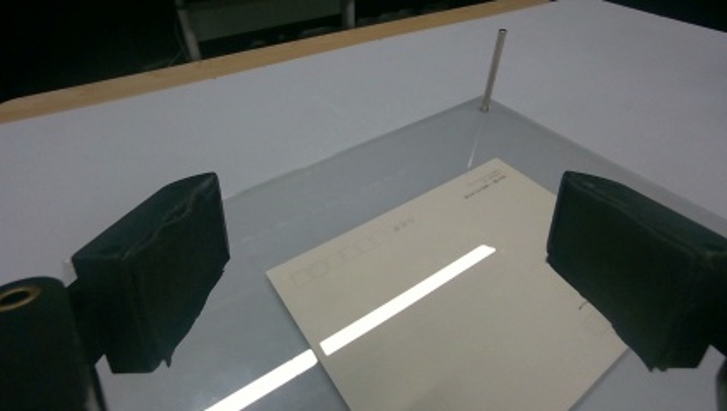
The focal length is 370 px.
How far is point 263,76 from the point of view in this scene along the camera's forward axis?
373 mm

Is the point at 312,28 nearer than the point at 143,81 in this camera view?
No

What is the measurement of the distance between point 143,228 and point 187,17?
5.576 feet

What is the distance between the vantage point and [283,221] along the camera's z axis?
0.224m

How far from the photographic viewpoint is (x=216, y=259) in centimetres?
8.6

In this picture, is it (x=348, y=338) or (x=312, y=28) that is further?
(x=312, y=28)

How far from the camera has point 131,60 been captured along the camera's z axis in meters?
1.457

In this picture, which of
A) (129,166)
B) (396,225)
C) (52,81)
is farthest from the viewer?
(52,81)

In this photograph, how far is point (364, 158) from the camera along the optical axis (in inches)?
10.78

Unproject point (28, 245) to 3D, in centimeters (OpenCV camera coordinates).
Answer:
(-18.9, 2.2, 20.8)

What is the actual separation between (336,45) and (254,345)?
0.417 meters

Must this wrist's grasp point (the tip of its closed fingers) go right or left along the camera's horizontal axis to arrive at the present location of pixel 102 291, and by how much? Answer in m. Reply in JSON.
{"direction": "left", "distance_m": 0.046}

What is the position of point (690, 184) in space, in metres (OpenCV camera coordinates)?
(0.229, -0.015, 0.259)

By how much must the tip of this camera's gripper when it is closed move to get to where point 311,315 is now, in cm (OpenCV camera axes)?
(-3.0, 5.8, 7.1)

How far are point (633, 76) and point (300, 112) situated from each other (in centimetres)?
35.1

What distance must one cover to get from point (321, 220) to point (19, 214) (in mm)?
184

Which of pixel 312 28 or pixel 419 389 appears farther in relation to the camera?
pixel 312 28

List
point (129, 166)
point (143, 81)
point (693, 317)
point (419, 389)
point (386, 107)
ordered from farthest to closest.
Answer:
point (143, 81), point (386, 107), point (129, 166), point (419, 389), point (693, 317)

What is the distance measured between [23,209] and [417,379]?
0.254 m

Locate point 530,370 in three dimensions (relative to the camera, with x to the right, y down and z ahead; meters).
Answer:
(0.073, 0.072, 0.162)

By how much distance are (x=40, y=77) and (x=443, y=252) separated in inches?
71.93

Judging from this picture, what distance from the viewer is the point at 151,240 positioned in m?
0.063

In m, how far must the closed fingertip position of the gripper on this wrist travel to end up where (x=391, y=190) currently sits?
0.140

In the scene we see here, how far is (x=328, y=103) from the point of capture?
13.14 inches

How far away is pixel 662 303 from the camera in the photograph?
0.206 ft

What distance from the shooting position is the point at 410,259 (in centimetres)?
20.5

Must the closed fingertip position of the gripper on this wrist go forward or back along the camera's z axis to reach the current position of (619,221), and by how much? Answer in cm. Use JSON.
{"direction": "back", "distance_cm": 3.8}
